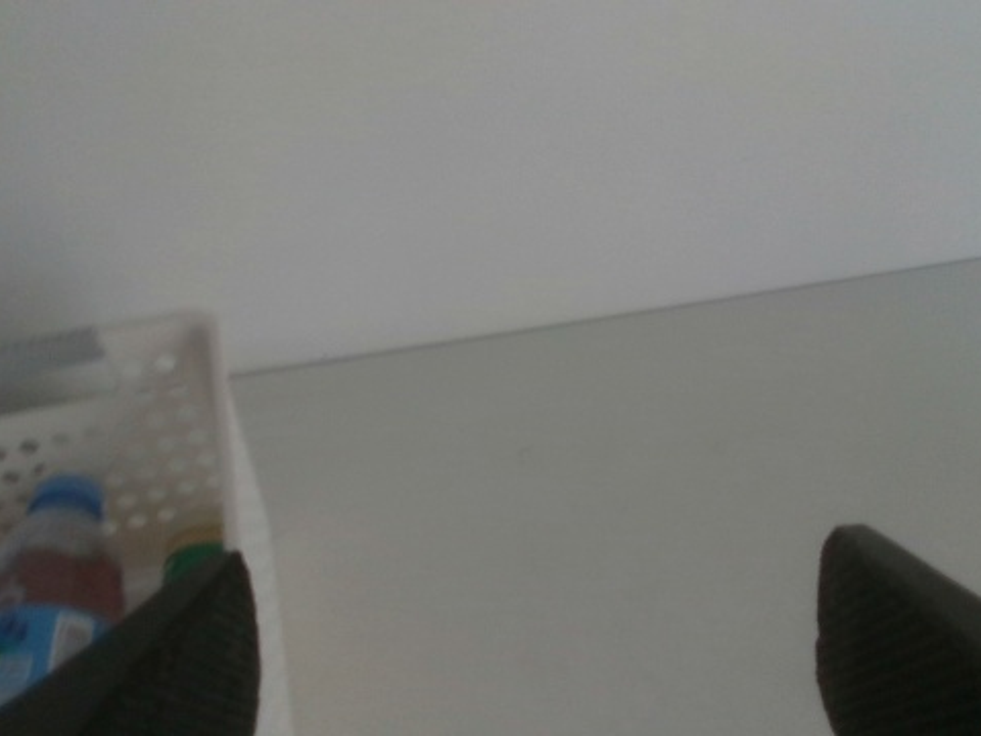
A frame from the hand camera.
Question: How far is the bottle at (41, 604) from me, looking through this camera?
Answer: about 387mm

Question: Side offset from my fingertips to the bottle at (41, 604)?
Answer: left 201mm

